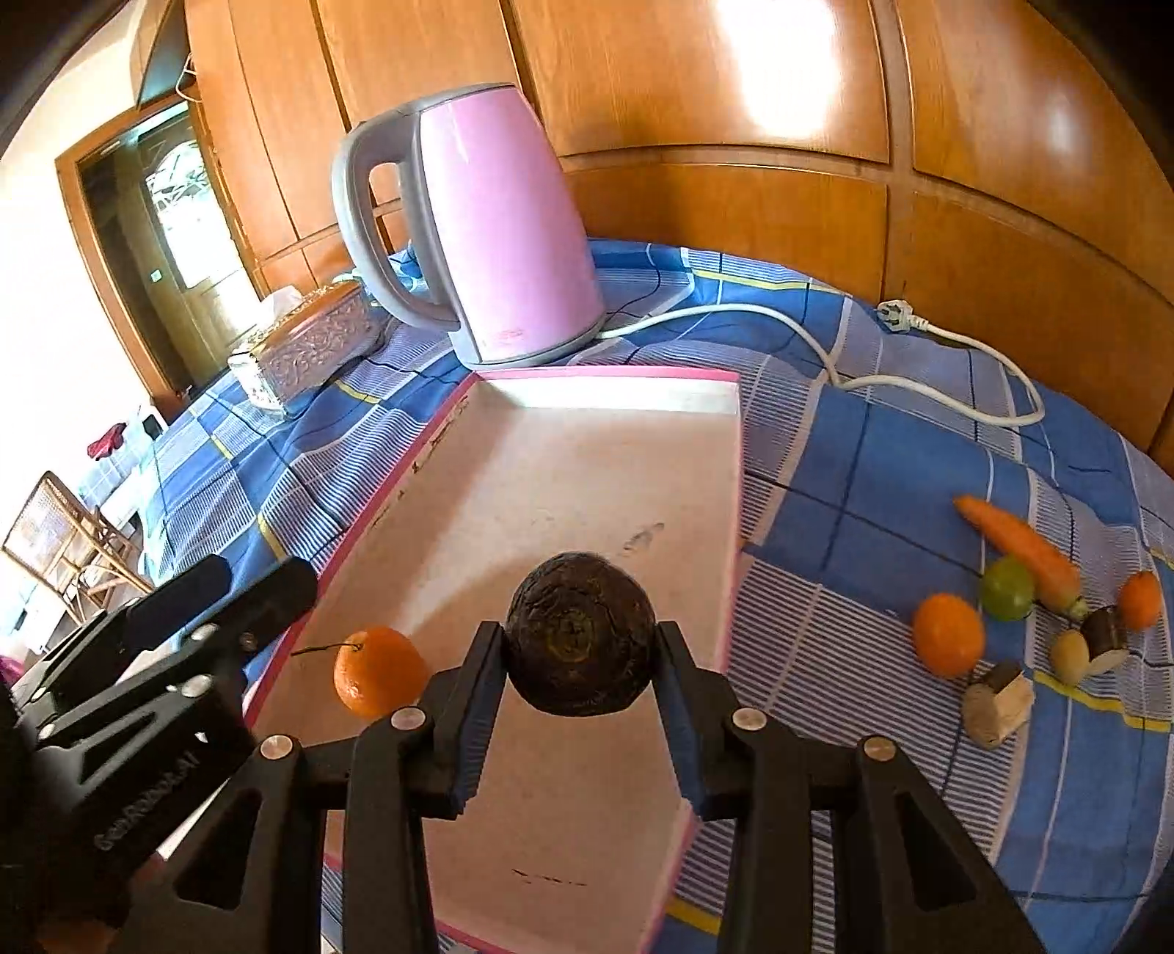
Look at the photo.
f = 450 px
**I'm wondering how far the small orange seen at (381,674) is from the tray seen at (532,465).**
About 15.5 cm

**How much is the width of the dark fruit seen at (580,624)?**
About 3.8 cm

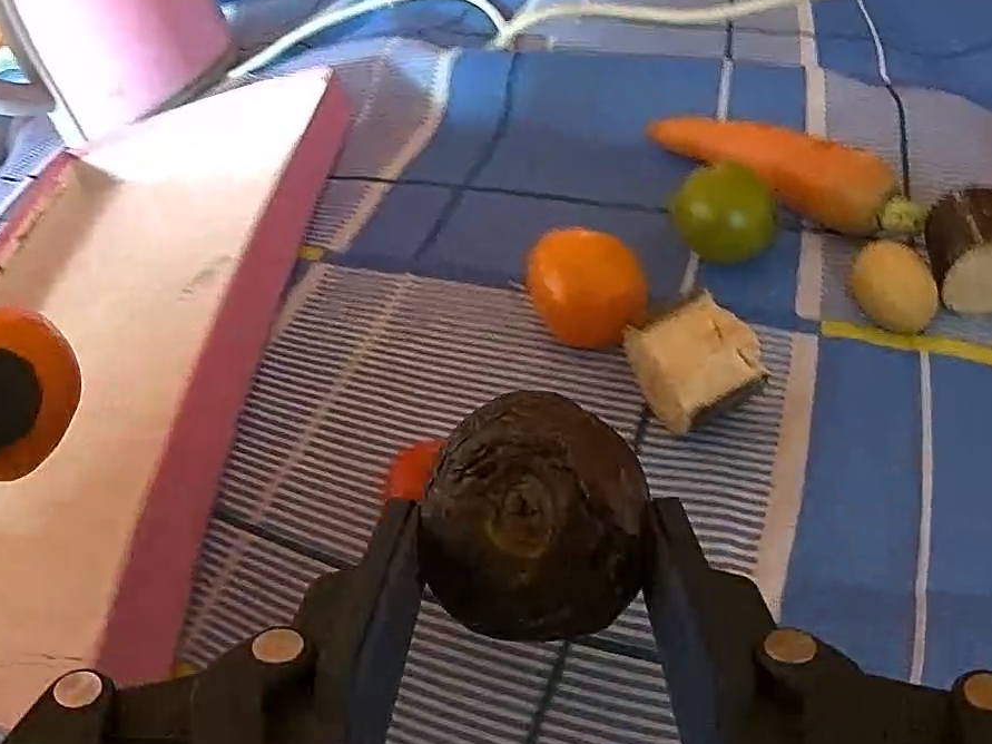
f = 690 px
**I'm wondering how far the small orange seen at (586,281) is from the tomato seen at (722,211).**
About 5.4 cm

